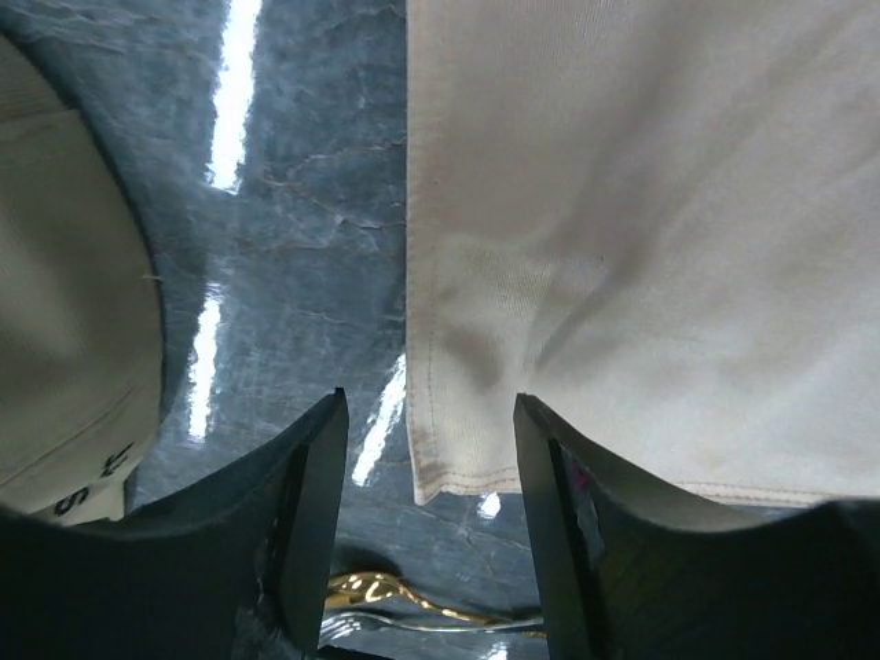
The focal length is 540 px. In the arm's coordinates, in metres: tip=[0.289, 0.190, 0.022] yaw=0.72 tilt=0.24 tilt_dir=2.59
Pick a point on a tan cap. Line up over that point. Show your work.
Tan cap: at (80, 330)
Spot straight below the gripper: (433, 375)
Offset right in the picture ≈ -0.075 m
Offset up in the picture ≈ 0.035 m
Picture right, in the arm's axes = (cos(yaw), sin(yaw)) = (cos(0.72), sin(0.72)) = (0.752, 0.659)
Picture up, in the arm's axes = (-sin(yaw), cos(yaw)) = (-0.659, 0.752)
Move = offset right × picture right + offset up × picture up = -0.075 × (0.752, 0.659) + 0.035 × (-0.659, 0.752) = (-0.079, -0.023) m
Goal = tip + move = (0.289, 0.190) + (-0.079, -0.023) = (0.210, 0.167) m
Length of the move = √((-0.079)² + (-0.023)²) = 0.082 m
Lined up before the move (within 0.02 m)? 0.082 ≥ 0.02, so no
